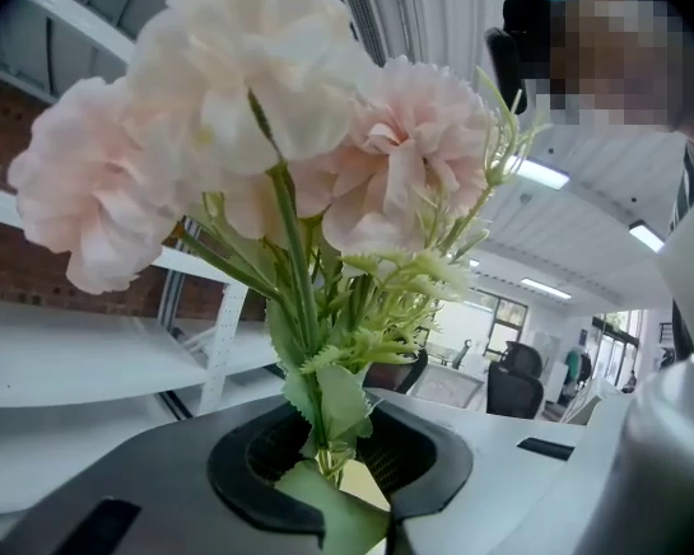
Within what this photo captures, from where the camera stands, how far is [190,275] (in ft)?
3.31

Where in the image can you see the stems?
[303,289]

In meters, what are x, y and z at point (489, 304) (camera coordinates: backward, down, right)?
(-4.420, 0.635, 3.721)

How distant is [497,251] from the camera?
292.7cm

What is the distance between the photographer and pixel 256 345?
1.06 m

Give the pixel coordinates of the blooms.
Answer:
(276,138)

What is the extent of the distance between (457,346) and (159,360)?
5.53m

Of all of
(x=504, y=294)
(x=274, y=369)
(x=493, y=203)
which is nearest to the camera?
(x=274, y=369)

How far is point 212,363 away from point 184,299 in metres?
0.66

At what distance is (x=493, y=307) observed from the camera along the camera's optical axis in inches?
172.40

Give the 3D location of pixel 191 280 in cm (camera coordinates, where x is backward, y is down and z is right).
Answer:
(-101.8, 0.1, -99.7)

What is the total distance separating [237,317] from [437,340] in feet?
16.63

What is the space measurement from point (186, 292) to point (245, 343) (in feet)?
1.70

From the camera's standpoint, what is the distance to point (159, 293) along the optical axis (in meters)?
0.82

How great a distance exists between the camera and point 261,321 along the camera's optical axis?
1.67 meters

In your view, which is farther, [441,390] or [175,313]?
[441,390]

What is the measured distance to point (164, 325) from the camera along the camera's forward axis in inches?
31.86

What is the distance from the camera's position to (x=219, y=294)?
1248 mm

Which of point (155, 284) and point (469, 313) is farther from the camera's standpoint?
point (469, 313)
